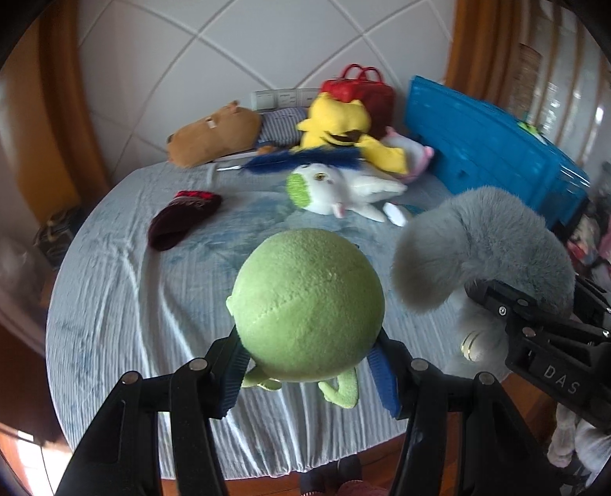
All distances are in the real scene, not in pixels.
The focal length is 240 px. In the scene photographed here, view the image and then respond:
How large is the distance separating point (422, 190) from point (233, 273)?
0.558 metres

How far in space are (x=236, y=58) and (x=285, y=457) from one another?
1023mm

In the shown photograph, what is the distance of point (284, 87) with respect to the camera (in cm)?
75.1

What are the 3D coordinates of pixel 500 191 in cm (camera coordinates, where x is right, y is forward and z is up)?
(11.5, 10.5, 3.4)

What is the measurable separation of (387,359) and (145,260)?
502 mm

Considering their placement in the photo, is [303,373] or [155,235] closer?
[303,373]

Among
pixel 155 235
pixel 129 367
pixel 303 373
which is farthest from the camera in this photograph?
pixel 155 235

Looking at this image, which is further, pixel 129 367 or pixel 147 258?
pixel 147 258

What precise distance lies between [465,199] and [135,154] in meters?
1.032

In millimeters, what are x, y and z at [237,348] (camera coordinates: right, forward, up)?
(-26, 84, -38)

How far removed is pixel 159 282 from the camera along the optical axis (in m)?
0.392

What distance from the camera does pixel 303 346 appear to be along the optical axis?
0.253 ft

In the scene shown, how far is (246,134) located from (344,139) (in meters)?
0.291

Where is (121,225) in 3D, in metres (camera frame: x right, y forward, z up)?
(-0.485, 0.498, 0.062)

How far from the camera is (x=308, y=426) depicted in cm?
24.9

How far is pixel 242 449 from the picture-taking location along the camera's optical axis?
22.0cm

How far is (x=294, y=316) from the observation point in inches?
3.07

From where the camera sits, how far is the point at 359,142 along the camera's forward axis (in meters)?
0.511

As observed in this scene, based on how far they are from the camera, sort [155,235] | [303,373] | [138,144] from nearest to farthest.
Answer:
[303,373]
[155,235]
[138,144]

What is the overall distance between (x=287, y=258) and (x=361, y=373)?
0.289 metres

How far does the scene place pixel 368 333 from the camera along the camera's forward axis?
0.273 feet

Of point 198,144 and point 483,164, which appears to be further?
point 198,144

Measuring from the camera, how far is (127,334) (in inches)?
12.35
